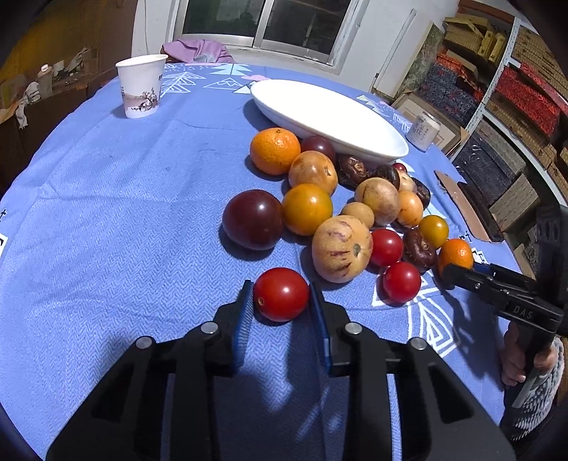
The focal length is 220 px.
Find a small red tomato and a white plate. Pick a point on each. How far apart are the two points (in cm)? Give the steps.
Small red tomato: pixel (280, 292), depth ≈ 10.1 cm
White plate: pixel (306, 109), depth ≈ 32.4 cm
Gap across the image ≈ 24.1 cm
Depth gap = 32.4 - 10.1 = 22.3 cm
Distance = √(gap across the image² + depth gap²) = √(24.1² + 22.3²) = 32.8 cm
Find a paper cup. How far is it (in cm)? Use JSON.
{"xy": [141, 72], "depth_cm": 16.9}
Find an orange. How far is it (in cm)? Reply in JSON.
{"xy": [275, 148], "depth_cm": 17.6}
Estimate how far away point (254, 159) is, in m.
0.187
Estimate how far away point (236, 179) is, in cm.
18.4
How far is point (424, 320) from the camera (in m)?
0.136
